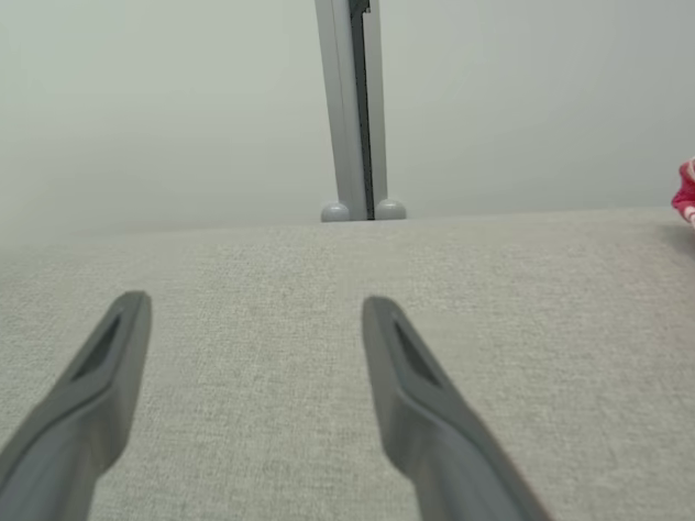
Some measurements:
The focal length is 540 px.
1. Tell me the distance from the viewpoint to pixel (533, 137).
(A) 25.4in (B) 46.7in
A
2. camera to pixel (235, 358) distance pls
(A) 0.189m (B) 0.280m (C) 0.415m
B
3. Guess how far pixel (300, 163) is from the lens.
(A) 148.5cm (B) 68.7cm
B
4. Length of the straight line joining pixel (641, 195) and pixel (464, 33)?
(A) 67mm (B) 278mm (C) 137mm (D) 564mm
B
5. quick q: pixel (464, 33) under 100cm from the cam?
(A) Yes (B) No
A
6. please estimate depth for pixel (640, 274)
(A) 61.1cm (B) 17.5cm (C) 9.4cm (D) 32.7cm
D
